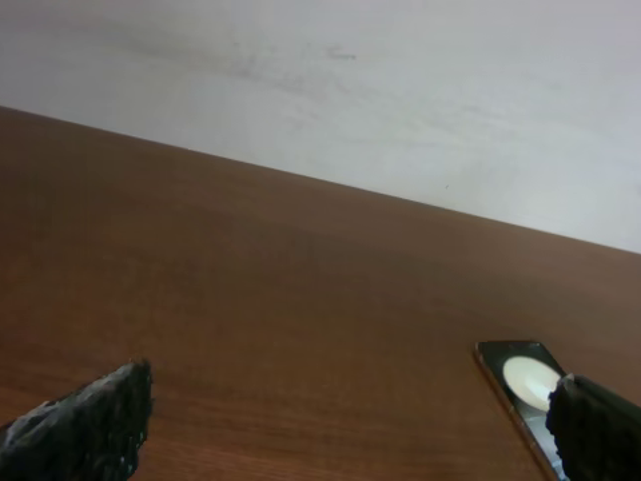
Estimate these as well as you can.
Estimate depth: the white wall near (x=468, y=92). Roughly is fine. Tell me briefly.
It's 542 mm away.
Which has the larger distance to the camera, the surface at (x=259, y=189) or the surface at (x=14, y=392)? Tell me briefly.
The surface at (x=259, y=189), by depth.
Measure the straight-line distance from the surface at (x=14, y=392) to the white wall near (x=468, y=92). Roughly is fine. Tell me briefly.
Around 537 mm.
From this vantage point, how far off is the surface at (x=405, y=381)? Roughly is fine. Tell me briefly.
Estimated at 328 mm.
Is the camera more than 250 mm away from the surface at (x=63, y=116)?
Yep.
